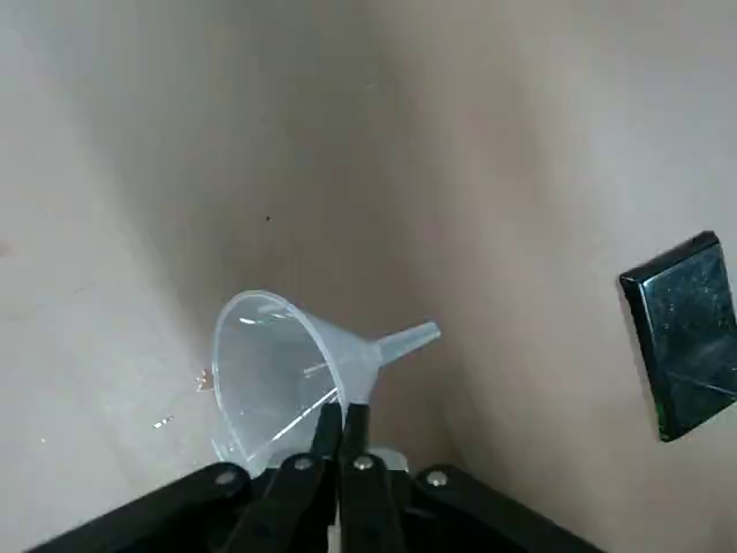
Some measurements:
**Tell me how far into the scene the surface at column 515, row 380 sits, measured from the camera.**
about 17.6 inches

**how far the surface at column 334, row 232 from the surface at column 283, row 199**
about 1.9 inches

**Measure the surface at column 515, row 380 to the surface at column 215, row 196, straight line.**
about 12.9 inches

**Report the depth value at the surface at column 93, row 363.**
about 13.0 inches

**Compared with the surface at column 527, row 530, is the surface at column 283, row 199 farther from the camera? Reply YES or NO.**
YES

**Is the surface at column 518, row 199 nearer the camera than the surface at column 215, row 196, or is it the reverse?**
the surface at column 215, row 196

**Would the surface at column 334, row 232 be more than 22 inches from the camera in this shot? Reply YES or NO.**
NO

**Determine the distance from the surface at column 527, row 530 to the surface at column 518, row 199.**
about 15.1 inches

